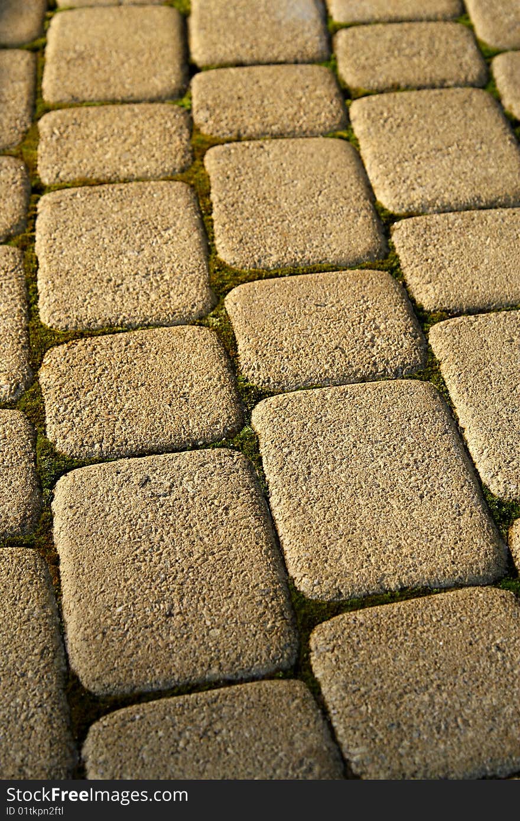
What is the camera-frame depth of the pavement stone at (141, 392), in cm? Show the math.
Edges: (44, 406), (234, 379)
True span across the line of sight: about 11.9 cm
Span in pixels = sqrt((234 - 44)^2 + (406 - 379)^2) = 192 px
Focal length: about 1280 px
Depth = focal length * true span / span in pixels = 1280 * 11.9 / 192 = 79.3 cm
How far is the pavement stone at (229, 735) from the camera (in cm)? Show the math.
Edges: (82, 750), (338, 750)
True span across the line of sight: about 13.3 cm
Span in pixels = 338 - 82 = 256 px
Depth = focal length * true span / span in pixels = 1280 * 13.3 / 256 = 66.5 cm
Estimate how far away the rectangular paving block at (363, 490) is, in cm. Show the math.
Edges: (358, 383), (403, 590)
True span across the line of sight: about 12.4 cm
Span in pixels = sqrt((403 - 358)^2 + (590 - 383)^2) = 212 px
Depth = focal length * true span / span in pixels = 1280 * 12.4 / 212 = 74.9 cm
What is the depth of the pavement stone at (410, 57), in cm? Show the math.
Edges: (336, 59), (480, 51)
True span across the line of sight: about 11.5 cm
Span in pixels = sqrt((480 - 336)^2 + (59 - 51)^2) = 144 px
Depth = focal length * true span / span in pixels = 1280 * 11.5 / 144 = 102.2 cm
